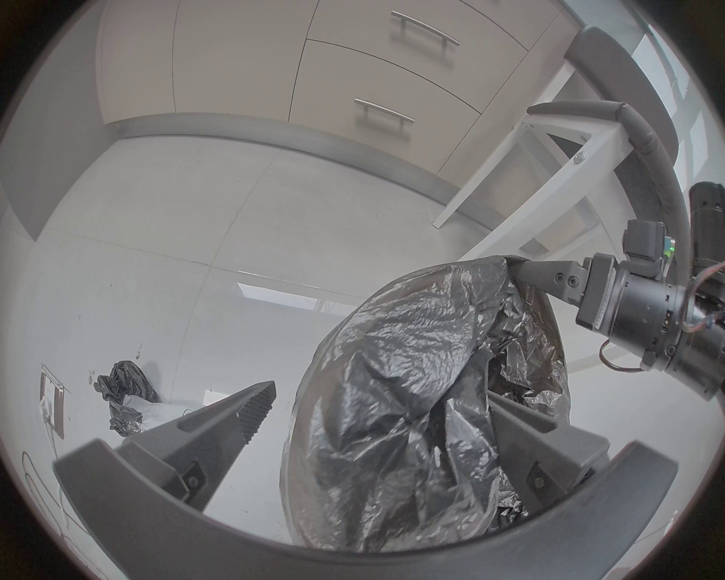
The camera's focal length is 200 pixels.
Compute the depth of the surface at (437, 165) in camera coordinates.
19.7 in
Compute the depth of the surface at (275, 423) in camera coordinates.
9.5 in
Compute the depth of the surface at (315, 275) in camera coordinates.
14.7 in
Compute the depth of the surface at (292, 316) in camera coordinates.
12.7 in
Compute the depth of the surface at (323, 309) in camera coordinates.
13.8 in
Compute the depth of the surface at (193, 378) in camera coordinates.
8.7 in
